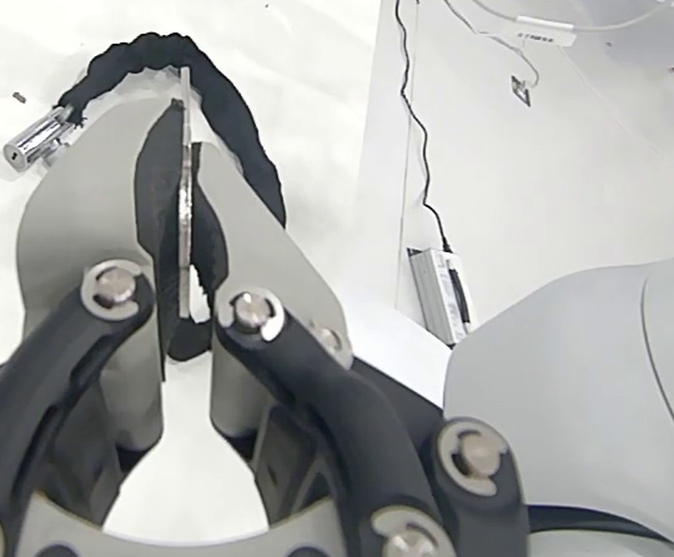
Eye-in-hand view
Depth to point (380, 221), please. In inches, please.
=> 67.7 inches
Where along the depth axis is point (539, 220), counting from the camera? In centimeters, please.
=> 244.2 centimeters
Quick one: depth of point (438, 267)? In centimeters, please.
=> 169.2 centimeters
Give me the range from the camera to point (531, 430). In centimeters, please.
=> 50.9 centimeters
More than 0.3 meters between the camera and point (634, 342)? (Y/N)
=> Y
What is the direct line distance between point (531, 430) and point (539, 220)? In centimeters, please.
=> 205.3 centimeters
